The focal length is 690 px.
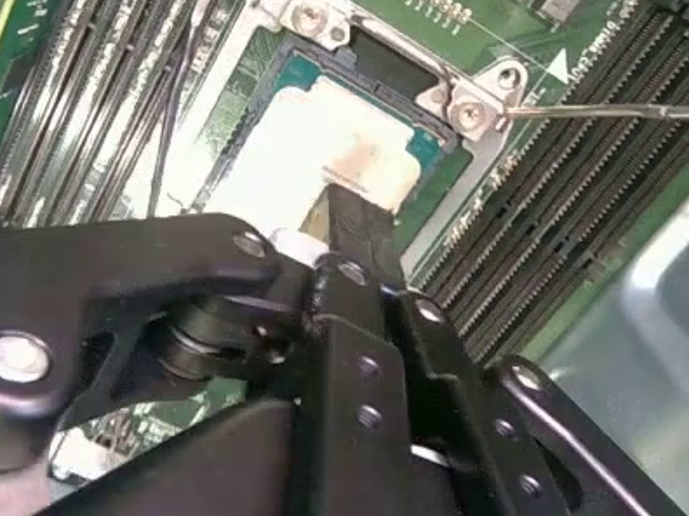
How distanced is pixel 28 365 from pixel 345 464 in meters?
0.034

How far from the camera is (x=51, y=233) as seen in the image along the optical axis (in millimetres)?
88

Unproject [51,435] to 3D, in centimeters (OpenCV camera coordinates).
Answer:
(-3.0, 1.8, 6.8)

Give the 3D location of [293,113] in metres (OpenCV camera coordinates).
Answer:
(-0.013, -0.036, 0.173)

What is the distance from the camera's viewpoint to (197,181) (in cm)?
18.4

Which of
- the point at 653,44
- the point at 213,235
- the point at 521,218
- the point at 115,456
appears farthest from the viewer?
the point at 115,456

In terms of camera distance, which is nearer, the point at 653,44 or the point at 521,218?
the point at 653,44

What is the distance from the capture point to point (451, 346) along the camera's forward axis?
0.396 feet

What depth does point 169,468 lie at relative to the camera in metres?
0.069

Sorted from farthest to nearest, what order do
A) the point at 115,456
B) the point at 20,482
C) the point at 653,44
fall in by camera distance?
the point at 115,456
the point at 653,44
the point at 20,482

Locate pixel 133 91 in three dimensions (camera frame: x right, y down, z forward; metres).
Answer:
(-0.054, -0.043, 0.174)

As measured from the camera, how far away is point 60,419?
0.068 metres

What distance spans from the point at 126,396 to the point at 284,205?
3.56 inches

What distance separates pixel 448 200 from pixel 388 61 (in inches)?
1.65

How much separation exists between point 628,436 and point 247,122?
0.412ft

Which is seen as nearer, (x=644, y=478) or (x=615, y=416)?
(x=644, y=478)

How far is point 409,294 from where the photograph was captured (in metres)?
0.138

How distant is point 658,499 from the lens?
105 mm

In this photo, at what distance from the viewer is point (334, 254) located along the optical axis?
0.436 feet

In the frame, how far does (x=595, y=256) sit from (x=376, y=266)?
0.289 feet

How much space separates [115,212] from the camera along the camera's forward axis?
189 mm

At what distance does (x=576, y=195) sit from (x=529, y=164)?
0.018m

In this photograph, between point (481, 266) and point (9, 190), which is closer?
point (9, 190)
